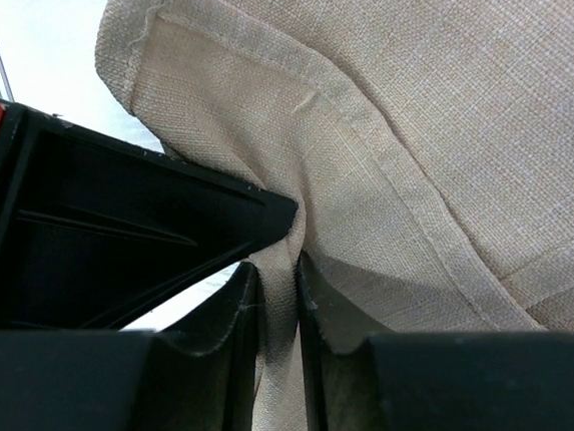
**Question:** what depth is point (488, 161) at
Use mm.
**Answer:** Approximately 104 millimetres

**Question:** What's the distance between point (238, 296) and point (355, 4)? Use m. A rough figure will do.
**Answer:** Approximately 0.09 metres

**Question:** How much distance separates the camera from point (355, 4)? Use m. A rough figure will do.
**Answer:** Approximately 0.11 metres

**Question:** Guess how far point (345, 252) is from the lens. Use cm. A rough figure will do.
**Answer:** Approximately 14 centimetres

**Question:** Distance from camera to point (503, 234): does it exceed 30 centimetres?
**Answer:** No

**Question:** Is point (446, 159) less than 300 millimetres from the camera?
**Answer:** Yes

